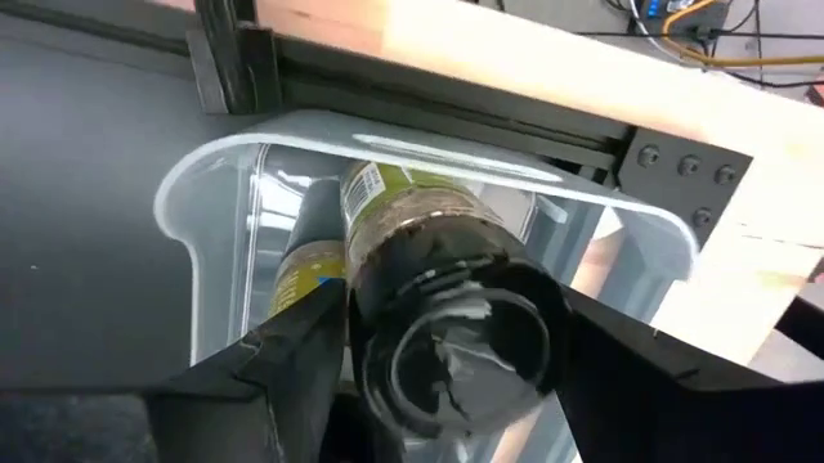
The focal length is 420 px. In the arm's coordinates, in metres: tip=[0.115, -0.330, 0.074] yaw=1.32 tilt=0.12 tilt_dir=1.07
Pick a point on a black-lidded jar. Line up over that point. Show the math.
Black-lidded jar: at (458, 310)
Spot straight below the gripper: (450, 298)
Offset right in the picture ≈ -0.005 m
Offset up in the picture ≈ 0.014 m (as if seen from straight overhead; perspective puts the point's pixel below the landing spot)
Picture right, in the arm's axes = (cos(yaw), sin(yaw)) = (cos(1.32), sin(1.32)) = (0.248, 0.969)
Picture up, in the arm's axes = (-sin(yaw), cos(yaw)) = (-0.969, 0.248)
Move = offset right × picture right + offset up × picture up = -0.005 × (0.248, 0.969) + 0.014 × (-0.969, 0.248) = (-0.015, -0.001) m
New position = tip + move = (0.115, -0.330) + (-0.015, -0.001) = (0.100, -0.331) m
Length of the move = √((-0.015)² + (-0.001)²) = 0.015 m
Lined up to begin with (within 0.02 m)? 0.015 < 0.02, so yes
